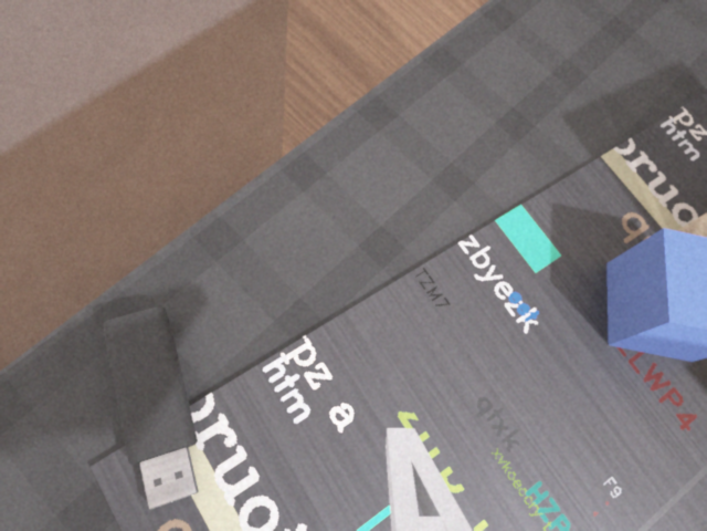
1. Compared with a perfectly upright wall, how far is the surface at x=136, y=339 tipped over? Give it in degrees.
90°.
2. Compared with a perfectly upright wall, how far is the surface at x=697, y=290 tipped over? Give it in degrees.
90°.
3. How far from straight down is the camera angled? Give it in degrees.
22°.
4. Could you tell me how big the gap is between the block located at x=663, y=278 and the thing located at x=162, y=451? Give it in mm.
131 millimetres.
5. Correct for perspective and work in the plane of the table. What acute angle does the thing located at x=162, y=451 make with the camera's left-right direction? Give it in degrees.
71°.
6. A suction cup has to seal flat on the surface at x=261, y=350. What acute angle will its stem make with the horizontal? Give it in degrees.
90°.
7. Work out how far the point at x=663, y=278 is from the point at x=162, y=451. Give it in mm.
146 millimetres.
